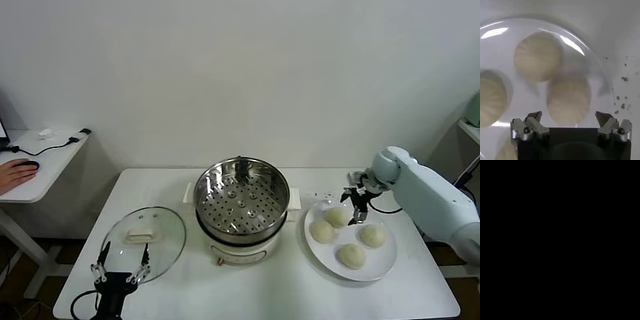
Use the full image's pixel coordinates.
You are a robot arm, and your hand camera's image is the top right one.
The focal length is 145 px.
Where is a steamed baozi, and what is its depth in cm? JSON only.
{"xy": [538, 56], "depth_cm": 23.2}
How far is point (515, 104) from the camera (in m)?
0.263
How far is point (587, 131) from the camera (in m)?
0.163
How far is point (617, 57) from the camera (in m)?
0.299
